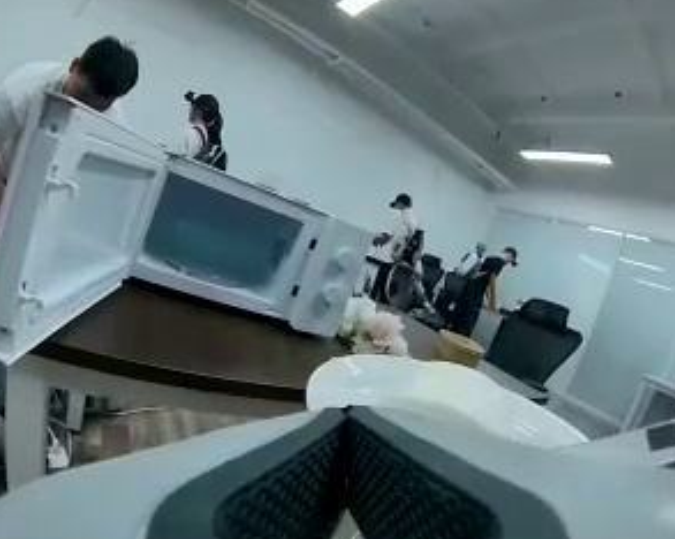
depth of the microwave located at (233, 243)
Use cm. Round it. Return JSON.
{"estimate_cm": 68}
When you look at this photo, can you tell me which of the two, the surface at (201, 395) or the surface at (199, 526), is positioned farther away from the camera that took it? Return JSON.
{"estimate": "surface at (201, 395)"}
For this photo, is the surface at (243, 392) or the surface at (192, 88) closer to the camera? Return JSON.
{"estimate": "surface at (243, 392)"}
Checking: how far is the surface at (153, 369) from my camera right now? Use cm. Round it. Return JSON.
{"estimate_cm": 41}
Can you tell how far the surface at (669, 150) is from the camera? Use cm. Round it. Return JSON.
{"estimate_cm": 339}
quick q: the surface at (498, 236) under 400 cm from the cam? Return JSON.
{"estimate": false}
